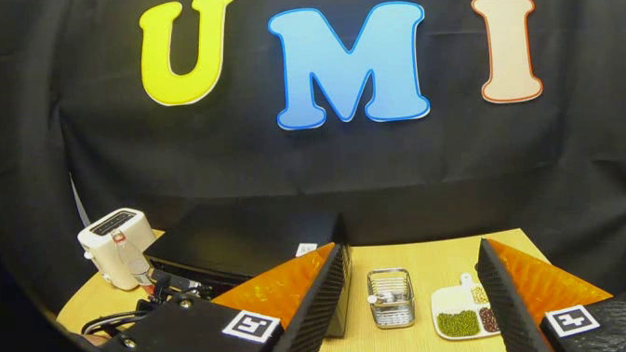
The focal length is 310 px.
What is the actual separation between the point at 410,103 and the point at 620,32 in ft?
2.034

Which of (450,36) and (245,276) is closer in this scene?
(245,276)

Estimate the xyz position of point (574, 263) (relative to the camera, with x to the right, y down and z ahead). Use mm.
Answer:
(675, 331, 560)

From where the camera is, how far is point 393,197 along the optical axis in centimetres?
68.5

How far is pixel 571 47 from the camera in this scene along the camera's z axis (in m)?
0.443

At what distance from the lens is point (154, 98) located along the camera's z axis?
686mm

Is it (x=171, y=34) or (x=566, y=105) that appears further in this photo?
(x=171, y=34)

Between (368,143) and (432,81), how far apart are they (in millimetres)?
214

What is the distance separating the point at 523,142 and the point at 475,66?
242mm

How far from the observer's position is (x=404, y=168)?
2.153 feet

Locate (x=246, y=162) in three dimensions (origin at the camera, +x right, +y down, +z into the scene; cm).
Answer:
(-16.4, -3.1, 72.4)

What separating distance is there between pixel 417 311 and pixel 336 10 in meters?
0.718

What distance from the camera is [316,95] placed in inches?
25.29

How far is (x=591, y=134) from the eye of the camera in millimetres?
490

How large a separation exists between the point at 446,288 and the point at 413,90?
47.7 cm

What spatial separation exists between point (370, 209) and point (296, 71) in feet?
1.312

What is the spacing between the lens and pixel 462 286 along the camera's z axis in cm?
49.4

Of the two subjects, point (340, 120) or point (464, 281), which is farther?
point (340, 120)

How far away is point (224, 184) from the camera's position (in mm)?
753

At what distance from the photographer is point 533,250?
0.529m

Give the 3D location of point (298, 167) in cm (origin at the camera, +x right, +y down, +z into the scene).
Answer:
(-3.5, -2.2, 70.5)
